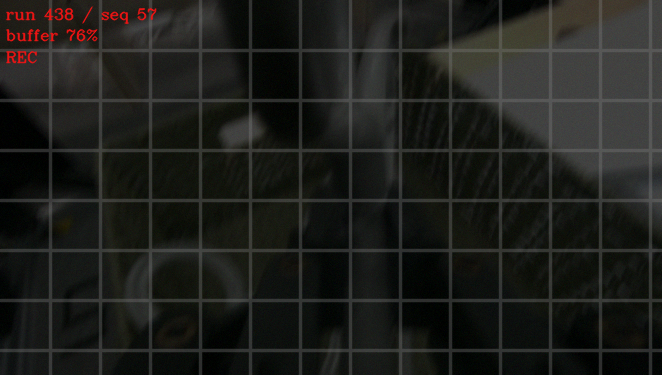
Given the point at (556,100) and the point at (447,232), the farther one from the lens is the point at (556,100).
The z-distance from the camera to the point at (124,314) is 161 millimetres.
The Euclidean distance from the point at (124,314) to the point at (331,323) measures 132 millimetres.
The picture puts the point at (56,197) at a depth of 1096 millimetres.
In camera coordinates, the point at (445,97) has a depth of 265 millimetres.
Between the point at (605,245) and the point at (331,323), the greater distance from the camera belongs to the point at (605,245).
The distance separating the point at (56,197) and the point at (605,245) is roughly 1386 millimetres.
